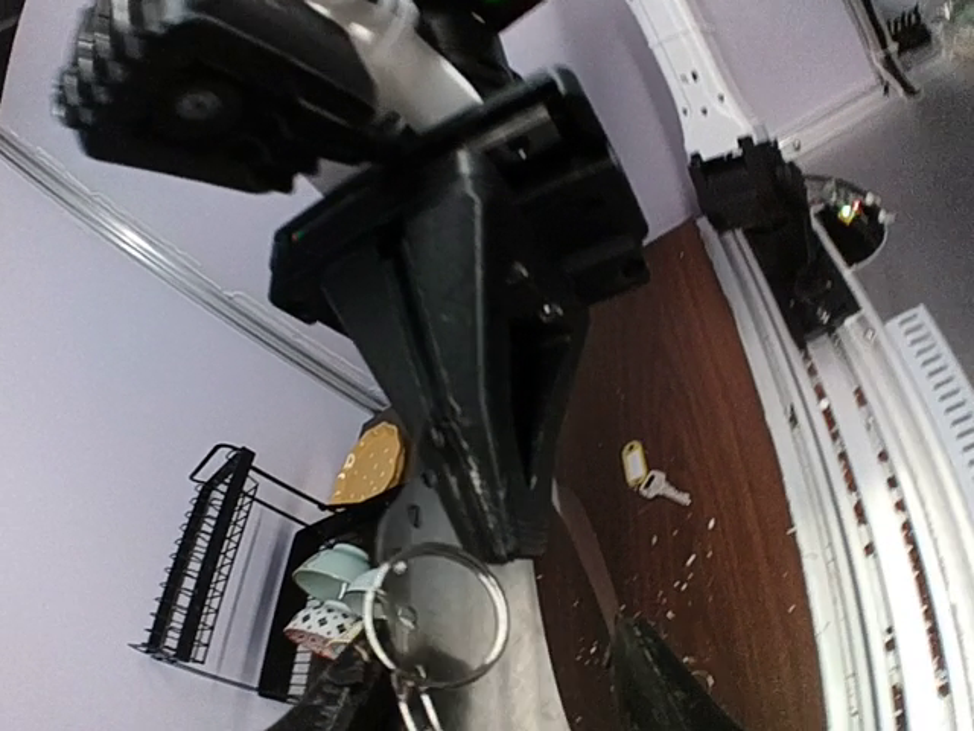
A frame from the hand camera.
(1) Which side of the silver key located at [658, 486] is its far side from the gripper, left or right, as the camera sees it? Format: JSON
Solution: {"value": "right"}
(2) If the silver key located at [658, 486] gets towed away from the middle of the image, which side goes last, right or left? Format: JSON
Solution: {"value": "left"}
